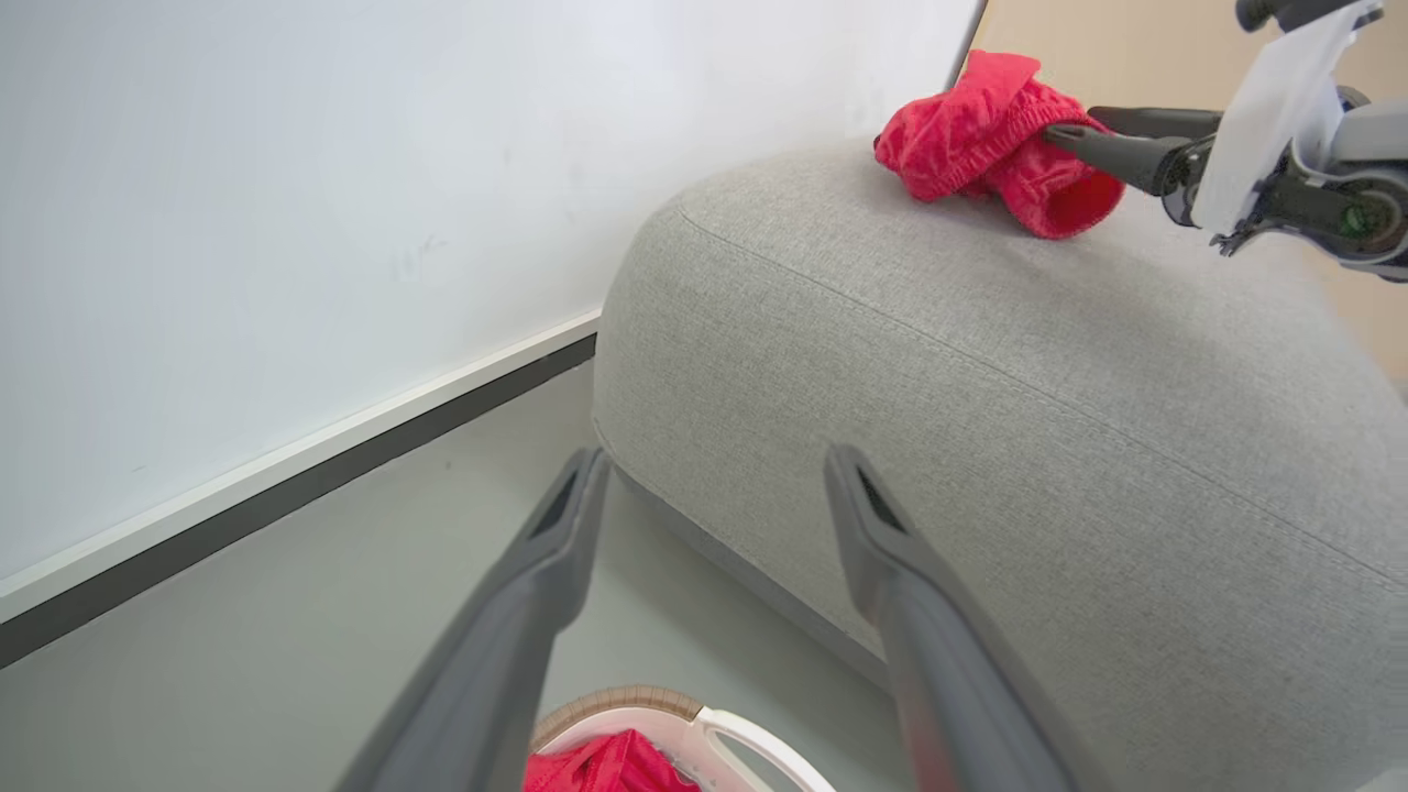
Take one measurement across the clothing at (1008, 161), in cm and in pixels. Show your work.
Real size ~ 13.2 cm
Endpoints: (940, 93), (1080, 233)
Size in the image = sqrt((1080 - 940)**2 + (233 - 93)**2) = 198 px
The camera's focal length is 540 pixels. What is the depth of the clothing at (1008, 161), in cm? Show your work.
Depth = focal length * real size / size in the image = 540 * 13.2 / 198 = 36.0 cm
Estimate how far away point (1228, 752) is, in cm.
26.9
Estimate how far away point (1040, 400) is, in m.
0.282
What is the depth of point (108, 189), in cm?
30.1
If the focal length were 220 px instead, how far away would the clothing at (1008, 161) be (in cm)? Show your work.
Depth = focal length * real size / size in the image = 220 * 13.2 / 198 = 14.7 cm
